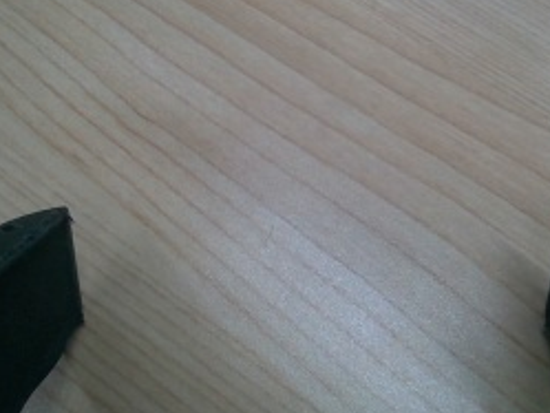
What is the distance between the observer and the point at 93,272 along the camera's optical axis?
10.3cm

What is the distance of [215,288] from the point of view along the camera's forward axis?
0.333ft

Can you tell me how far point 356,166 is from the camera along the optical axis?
0.372ft

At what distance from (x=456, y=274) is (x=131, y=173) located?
76mm

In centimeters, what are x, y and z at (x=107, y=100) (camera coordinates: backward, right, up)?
(-12.1, -4.3, 2.7)

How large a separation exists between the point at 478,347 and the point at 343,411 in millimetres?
30

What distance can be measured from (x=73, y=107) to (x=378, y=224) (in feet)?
0.263

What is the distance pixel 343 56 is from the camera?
12.7cm

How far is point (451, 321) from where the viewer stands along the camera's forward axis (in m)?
0.099

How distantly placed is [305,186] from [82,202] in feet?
0.168

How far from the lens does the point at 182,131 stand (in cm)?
11.7

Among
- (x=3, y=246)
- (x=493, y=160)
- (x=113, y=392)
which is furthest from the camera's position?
(x=493, y=160)

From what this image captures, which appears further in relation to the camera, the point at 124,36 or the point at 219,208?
the point at 124,36

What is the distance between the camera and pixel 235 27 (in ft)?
0.431

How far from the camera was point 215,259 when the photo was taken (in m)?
0.104

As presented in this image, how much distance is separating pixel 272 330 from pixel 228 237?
22mm

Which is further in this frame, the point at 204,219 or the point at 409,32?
the point at 409,32

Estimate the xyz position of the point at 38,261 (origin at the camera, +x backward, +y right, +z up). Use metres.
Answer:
(-0.072, -0.036, -0.008)

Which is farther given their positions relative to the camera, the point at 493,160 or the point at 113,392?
the point at 493,160

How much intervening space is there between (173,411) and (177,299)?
0.022 metres

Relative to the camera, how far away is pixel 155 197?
0.110 m

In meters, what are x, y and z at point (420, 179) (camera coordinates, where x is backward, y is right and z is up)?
(-0.112, 0.034, 0.006)

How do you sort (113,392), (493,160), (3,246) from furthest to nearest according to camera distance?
(493,160), (113,392), (3,246)
